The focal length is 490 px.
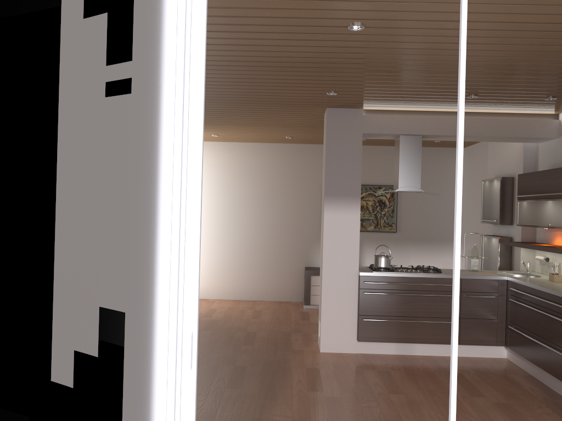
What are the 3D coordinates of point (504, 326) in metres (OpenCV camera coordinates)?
(2.41, 1.25, 5.26)

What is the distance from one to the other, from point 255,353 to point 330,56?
10.6 feet

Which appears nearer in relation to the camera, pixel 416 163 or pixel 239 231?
pixel 416 163

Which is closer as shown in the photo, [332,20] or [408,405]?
[332,20]

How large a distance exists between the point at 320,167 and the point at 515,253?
11.3ft

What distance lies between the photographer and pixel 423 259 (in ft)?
27.1

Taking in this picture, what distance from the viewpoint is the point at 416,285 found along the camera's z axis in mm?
5273

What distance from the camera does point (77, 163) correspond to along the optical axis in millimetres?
1939

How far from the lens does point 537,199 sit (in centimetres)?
514

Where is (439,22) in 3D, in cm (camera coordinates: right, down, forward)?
(95, -112, 290)

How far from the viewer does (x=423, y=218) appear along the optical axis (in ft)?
27.2

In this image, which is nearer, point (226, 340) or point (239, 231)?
point (226, 340)

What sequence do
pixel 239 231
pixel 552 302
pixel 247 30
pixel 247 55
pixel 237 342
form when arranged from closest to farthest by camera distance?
pixel 247 30, pixel 247 55, pixel 552 302, pixel 237 342, pixel 239 231

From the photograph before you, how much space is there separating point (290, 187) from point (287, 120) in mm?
2270

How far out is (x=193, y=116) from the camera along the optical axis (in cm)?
196

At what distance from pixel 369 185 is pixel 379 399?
15.5 ft

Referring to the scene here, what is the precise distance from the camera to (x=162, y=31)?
193cm

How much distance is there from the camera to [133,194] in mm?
1935

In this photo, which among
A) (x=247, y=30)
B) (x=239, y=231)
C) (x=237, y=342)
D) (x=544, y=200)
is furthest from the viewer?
(x=239, y=231)

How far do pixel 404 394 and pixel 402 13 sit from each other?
3071mm

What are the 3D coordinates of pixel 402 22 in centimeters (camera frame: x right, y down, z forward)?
(73, -113, 291)

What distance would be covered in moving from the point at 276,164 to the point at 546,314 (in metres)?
4.96

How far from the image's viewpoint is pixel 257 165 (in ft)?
27.3
